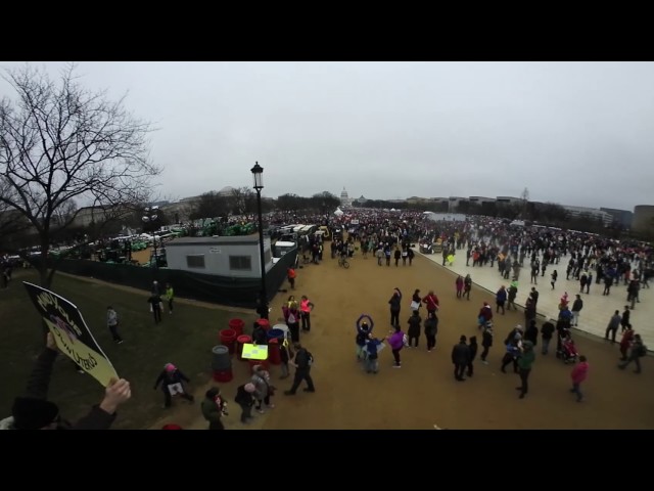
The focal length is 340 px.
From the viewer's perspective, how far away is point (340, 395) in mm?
8805

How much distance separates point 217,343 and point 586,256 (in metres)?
27.6

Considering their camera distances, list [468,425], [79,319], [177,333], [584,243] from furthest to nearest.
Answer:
1. [584,243]
2. [177,333]
3. [468,425]
4. [79,319]

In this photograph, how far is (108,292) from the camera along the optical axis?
17266 millimetres

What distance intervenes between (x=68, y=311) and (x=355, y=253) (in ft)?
93.0

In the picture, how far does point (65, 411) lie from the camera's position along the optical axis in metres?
7.96

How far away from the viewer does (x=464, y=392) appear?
352 inches

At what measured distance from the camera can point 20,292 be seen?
1591cm

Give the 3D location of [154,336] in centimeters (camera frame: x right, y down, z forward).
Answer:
(-626, 329, 1226)

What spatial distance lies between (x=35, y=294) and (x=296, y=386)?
642 cm

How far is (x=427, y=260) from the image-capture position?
92.7ft

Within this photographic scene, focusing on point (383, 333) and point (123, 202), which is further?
point (383, 333)

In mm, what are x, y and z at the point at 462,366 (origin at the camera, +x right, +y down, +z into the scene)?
(3805, 3403, 9477)

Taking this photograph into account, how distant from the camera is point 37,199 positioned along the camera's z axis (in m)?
10.1

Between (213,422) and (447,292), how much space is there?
15.4 m

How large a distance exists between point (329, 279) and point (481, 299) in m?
8.67

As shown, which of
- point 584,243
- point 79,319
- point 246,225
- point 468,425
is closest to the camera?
point 79,319

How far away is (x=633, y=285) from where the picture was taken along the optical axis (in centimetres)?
1634

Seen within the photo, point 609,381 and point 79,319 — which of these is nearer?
point 79,319

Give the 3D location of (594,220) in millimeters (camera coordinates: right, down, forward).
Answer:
(51749, -4848, 65312)

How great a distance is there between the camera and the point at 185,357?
35.7 ft

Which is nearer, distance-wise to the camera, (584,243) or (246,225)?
(584,243)

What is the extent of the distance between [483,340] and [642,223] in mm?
39130
